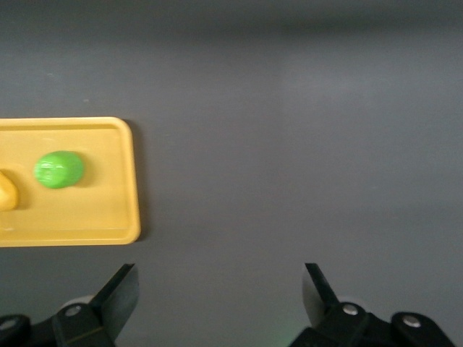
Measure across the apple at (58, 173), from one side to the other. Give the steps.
Actual span ≈ 7.3 cm
Opposite edges: (58, 151), (58, 188)
Span in pixels = 188 - 151 = 37 px
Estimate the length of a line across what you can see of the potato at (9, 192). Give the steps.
Actual span ≈ 6.3 cm
Opposite edges: (9, 178), (9, 210)
Span in pixels = 210 - 178 = 32 px
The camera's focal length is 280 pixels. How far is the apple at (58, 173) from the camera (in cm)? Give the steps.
Distance from the camera = focal length · actual span / span in pixels = 280 · 7.3 / 37 = 55.2 cm
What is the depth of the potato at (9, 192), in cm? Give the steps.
Distance from the camera = focal length · actual span / span in pixels = 280 · 6.3 / 32 = 55.1 cm
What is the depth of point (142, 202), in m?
0.60
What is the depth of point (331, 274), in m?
0.64
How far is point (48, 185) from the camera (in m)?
0.52
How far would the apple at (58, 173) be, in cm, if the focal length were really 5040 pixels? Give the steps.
Distance from the camera = focal length · actual span / span in pixels = 5040 · 7.3 / 37 = 994.4 cm
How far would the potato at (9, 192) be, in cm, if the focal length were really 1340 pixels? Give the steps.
Distance from the camera = focal length · actual span / span in pixels = 1340 · 6.3 / 32 = 263.8 cm
